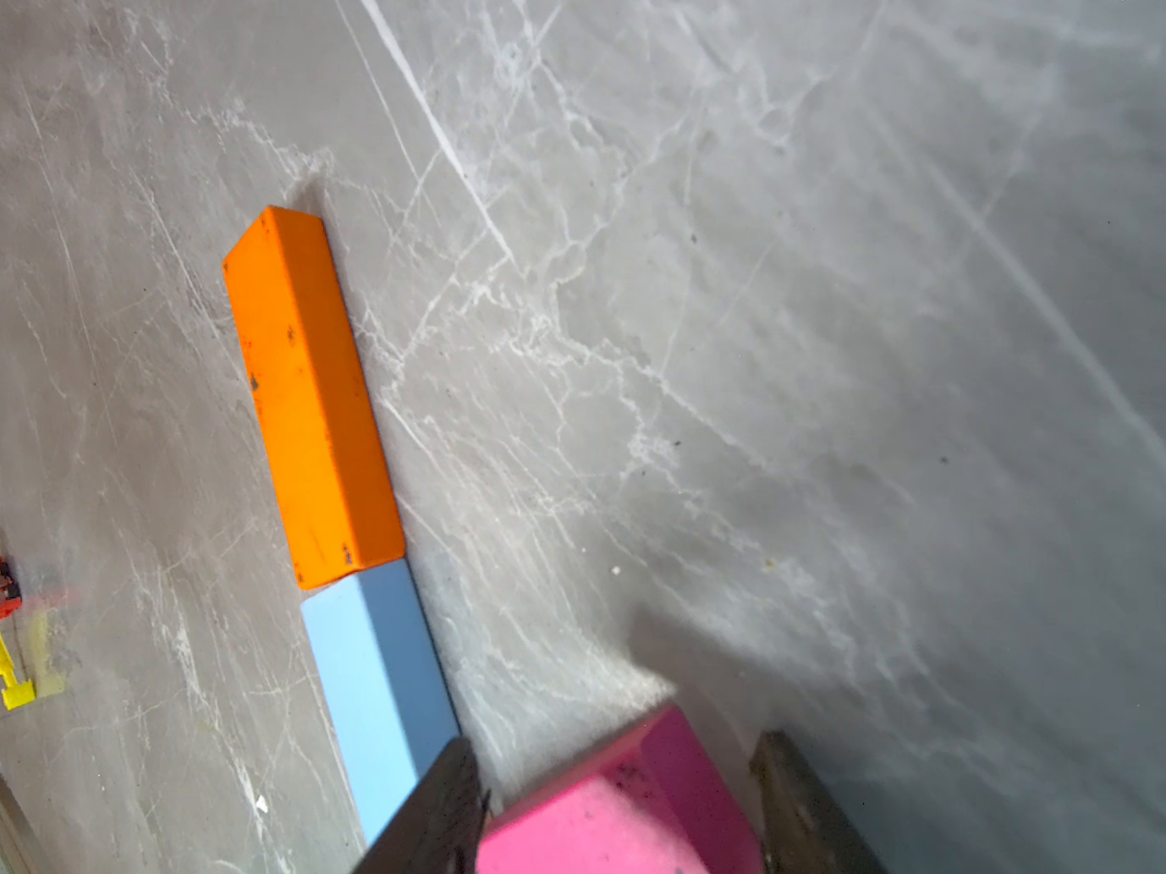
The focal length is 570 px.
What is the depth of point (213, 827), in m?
0.227
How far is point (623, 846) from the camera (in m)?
0.097
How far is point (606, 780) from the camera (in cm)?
9.9
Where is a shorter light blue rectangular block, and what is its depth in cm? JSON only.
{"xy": [387, 697], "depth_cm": 13.2}
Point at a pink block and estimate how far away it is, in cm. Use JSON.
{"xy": [618, 866], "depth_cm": 9.8}
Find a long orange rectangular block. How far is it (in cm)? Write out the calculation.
Pixel: (330, 475)
Endpoints: (264, 210), (353, 571)
Size in the image = √((353 - 264)² + (571 - 210)²) = 372 px
True size ≈ 8.8 cm
Distance from the camera = focal length · true size / size in the image = 570 · 8.8 / 372 = 13.5 cm
